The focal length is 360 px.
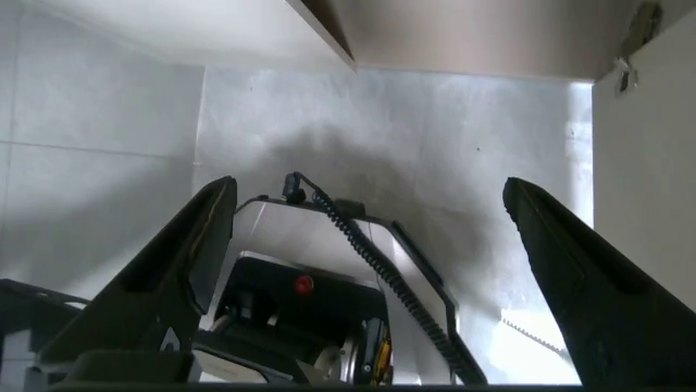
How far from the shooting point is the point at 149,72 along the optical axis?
75.0 cm

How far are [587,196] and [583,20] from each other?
0.303m

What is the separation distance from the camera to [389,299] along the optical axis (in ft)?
1.727

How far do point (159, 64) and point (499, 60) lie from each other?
67.9 cm

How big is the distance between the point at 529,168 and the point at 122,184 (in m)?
0.829

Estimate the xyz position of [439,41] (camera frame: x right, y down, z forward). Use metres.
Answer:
(0.160, -0.261, 0.609)

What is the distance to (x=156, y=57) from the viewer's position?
750mm

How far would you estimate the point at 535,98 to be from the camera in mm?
669

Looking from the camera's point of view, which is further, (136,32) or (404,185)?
(404,185)

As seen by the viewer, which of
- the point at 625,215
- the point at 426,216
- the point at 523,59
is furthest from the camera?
the point at 426,216

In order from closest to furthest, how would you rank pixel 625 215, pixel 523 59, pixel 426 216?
pixel 625 215 < pixel 523 59 < pixel 426 216

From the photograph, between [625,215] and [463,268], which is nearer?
[625,215]

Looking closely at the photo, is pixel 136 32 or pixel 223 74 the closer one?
pixel 136 32

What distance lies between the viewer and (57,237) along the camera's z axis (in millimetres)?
661

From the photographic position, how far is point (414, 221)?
0.759 metres

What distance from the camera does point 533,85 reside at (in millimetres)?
669

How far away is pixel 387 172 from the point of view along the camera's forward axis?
2.520 feet

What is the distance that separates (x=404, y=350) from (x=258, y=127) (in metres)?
0.584

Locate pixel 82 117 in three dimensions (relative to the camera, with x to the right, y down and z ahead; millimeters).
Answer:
(-484, -143, 653)

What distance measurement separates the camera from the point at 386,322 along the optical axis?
538 mm

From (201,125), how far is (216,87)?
0.103 metres

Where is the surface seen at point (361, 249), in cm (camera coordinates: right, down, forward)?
(2.2, 8.0, 52.6)

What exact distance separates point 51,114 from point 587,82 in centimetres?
87.7
